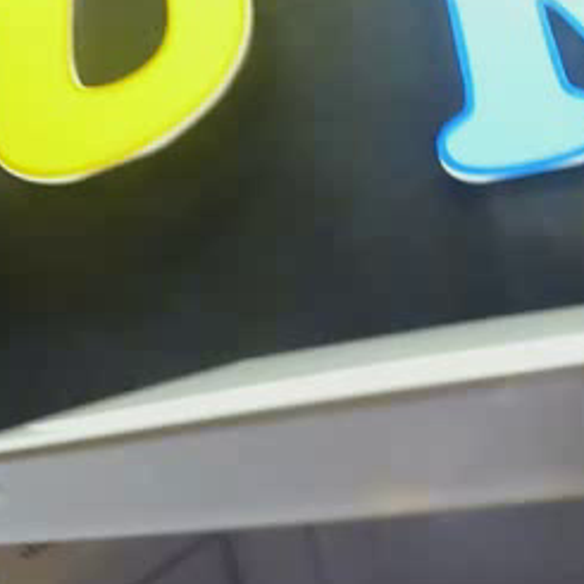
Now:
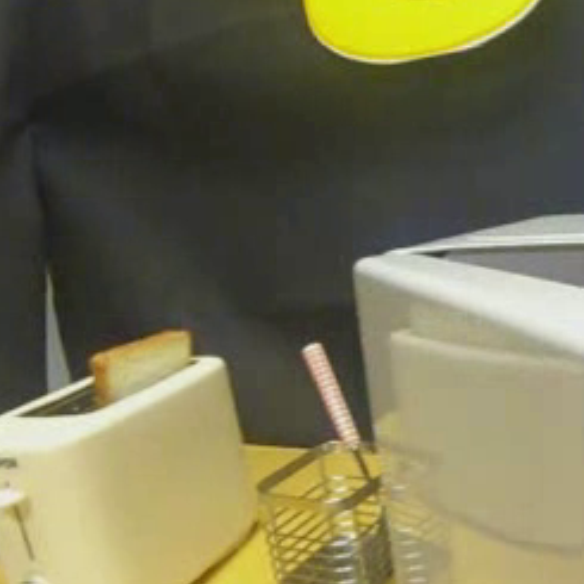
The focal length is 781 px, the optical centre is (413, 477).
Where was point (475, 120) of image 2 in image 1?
[167, 237]
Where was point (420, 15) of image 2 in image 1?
[102, 113]
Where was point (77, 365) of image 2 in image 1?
out of view
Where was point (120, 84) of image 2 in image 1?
out of view
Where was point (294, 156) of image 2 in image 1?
out of view
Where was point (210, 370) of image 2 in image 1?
out of view
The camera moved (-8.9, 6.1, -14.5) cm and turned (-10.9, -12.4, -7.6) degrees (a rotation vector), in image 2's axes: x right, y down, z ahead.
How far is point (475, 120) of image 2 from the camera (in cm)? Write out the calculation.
Same point in image 1: (167, 237)
Lens distortion: too large to triangulate
Depth ≈ 63.9 cm
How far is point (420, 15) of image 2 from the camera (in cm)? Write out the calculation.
Same point in image 1: (102, 113)
Lens distortion: too large to triangulate
Depth ≈ 61.8 cm
